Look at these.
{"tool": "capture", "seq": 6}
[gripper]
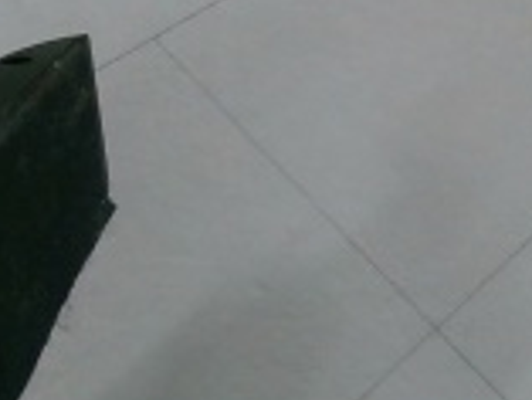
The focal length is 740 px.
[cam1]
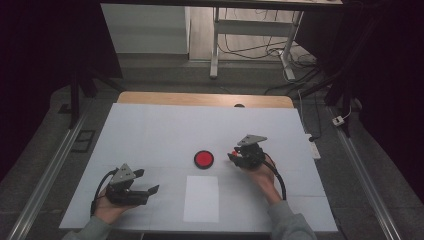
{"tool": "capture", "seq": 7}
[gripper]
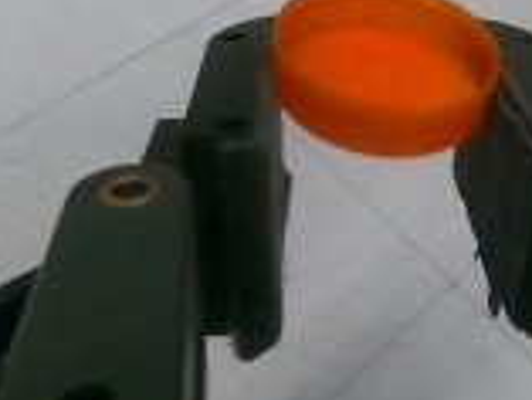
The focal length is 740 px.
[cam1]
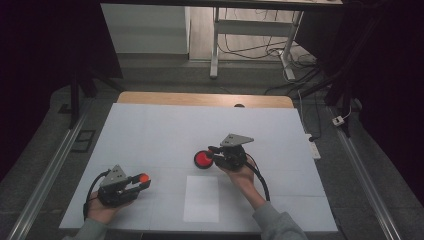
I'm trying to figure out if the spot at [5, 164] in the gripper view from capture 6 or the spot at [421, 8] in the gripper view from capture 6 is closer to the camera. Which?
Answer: spot at [5, 164] in the gripper view from capture 6
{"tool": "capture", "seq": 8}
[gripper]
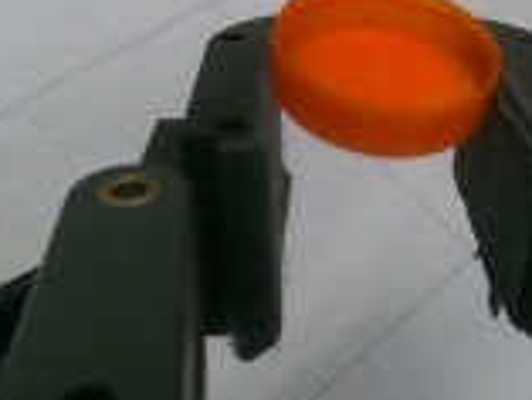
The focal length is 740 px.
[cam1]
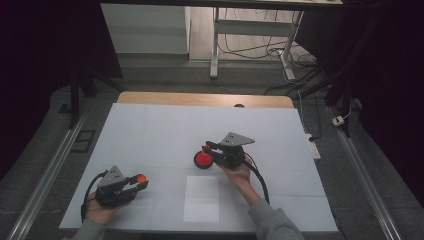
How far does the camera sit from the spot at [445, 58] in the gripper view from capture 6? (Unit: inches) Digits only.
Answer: 6.8
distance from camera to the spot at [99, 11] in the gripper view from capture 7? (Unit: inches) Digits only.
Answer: 7.5
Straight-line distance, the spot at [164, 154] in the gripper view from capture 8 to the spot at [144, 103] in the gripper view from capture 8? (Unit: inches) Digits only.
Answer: 3.2
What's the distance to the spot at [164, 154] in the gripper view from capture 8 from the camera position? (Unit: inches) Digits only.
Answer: 3.6
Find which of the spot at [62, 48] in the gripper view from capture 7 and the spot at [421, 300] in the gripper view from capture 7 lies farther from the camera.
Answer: spot at [62, 48] in the gripper view from capture 7
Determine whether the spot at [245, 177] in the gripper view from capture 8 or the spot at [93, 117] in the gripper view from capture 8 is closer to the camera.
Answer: spot at [245, 177] in the gripper view from capture 8
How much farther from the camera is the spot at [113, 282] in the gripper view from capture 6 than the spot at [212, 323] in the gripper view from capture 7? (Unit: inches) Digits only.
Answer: 2.2
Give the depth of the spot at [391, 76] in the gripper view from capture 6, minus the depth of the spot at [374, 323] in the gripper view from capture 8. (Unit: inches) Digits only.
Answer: 1.0
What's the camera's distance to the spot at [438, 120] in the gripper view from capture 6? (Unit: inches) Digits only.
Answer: 6.5
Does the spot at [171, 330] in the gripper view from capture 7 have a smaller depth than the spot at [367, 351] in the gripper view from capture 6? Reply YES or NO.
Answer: YES
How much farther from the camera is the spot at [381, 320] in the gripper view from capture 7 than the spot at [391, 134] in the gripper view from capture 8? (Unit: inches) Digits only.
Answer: 2.2
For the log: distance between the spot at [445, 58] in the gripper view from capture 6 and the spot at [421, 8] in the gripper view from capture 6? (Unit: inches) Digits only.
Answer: 0.7
